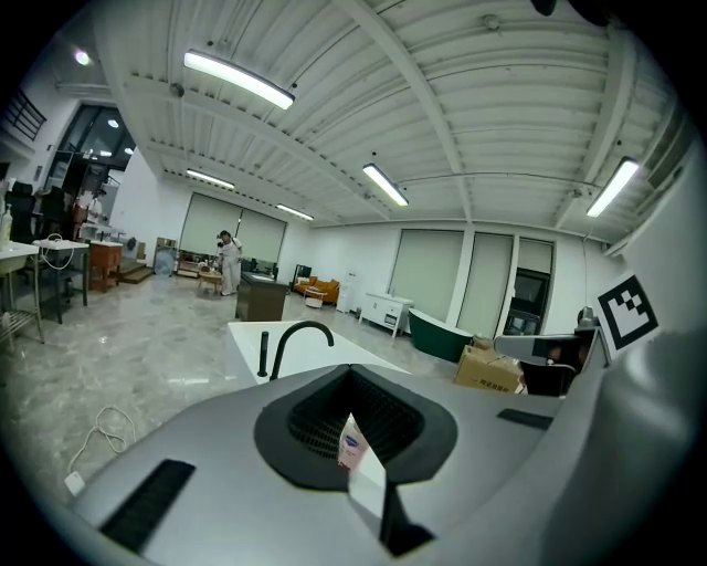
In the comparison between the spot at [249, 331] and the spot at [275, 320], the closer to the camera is the spot at [249, 331].
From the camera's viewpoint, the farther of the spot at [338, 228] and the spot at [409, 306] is the spot at [338, 228].
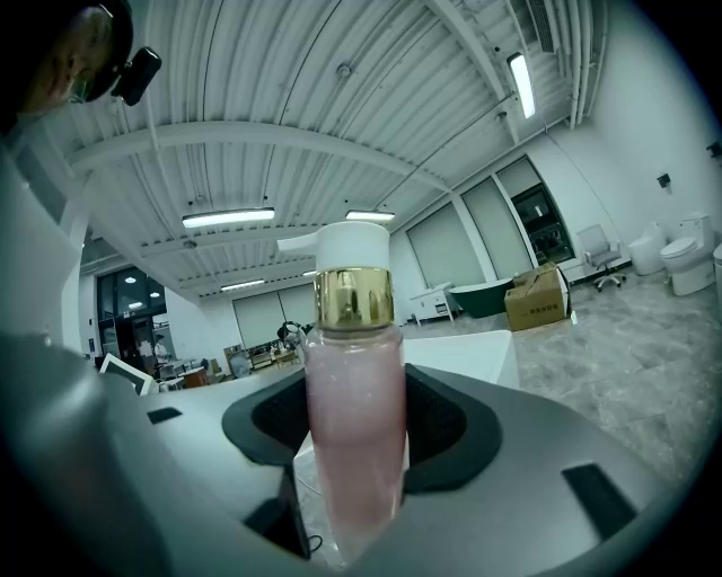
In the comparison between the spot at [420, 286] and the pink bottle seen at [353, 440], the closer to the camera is the pink bottle seen at [353, 440].
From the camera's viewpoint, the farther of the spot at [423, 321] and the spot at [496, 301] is the spot at [423, 321].
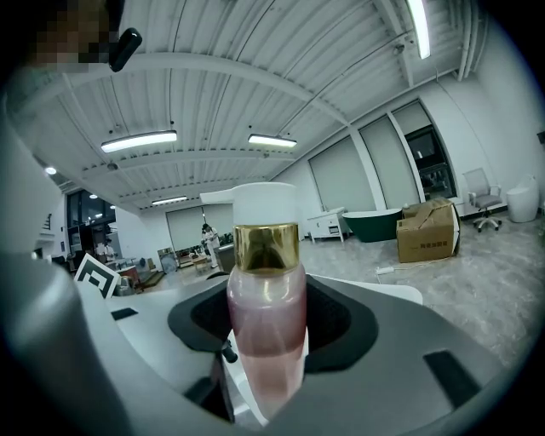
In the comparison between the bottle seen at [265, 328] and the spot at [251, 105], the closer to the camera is the bottle seen at [265, 328].
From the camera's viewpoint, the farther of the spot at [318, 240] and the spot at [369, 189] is the spot at [318, 240].
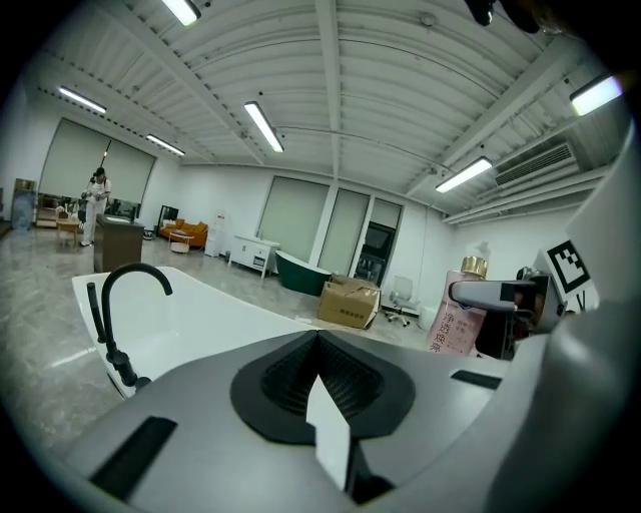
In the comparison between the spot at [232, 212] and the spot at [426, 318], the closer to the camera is the spot at [426, 318].
